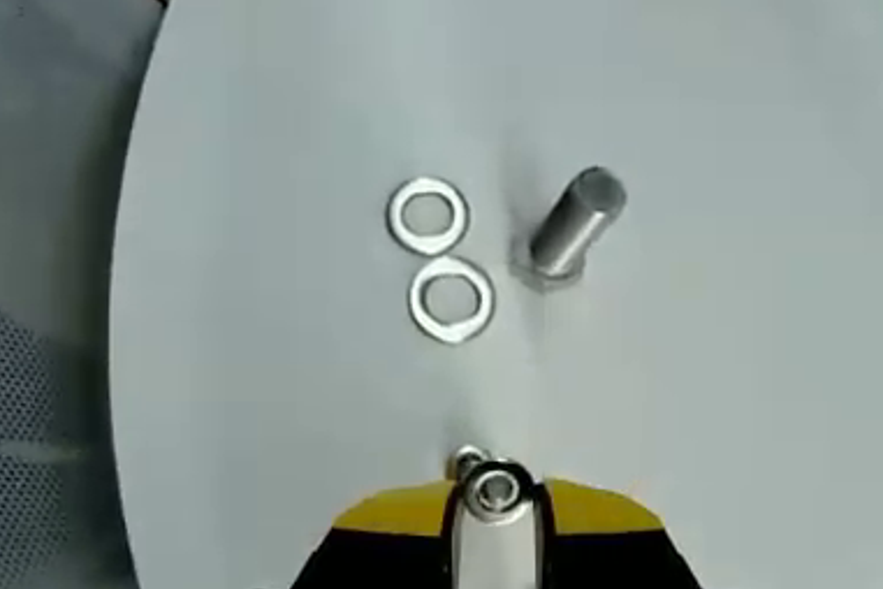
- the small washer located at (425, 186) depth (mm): 217
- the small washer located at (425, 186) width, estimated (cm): 3.6
